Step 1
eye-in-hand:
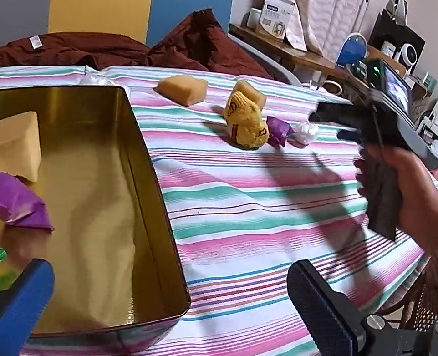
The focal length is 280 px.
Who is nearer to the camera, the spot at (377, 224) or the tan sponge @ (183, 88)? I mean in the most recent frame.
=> spot at (377, 224)
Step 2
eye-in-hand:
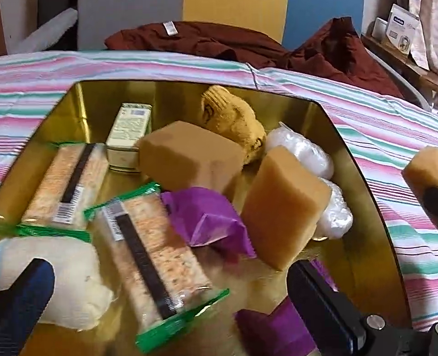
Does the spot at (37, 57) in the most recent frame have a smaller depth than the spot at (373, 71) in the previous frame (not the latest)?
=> No.
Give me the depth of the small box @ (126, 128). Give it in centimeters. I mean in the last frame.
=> 24.6
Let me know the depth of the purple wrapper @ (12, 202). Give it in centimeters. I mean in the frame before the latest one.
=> 15.7
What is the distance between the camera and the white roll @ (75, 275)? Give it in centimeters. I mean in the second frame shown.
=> 12.8
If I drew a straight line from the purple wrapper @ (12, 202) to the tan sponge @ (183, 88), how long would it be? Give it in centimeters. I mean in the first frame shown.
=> 33.0
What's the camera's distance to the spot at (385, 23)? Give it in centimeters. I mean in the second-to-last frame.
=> 194.4
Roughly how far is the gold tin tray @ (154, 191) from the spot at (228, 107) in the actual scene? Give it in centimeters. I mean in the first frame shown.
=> 22.5
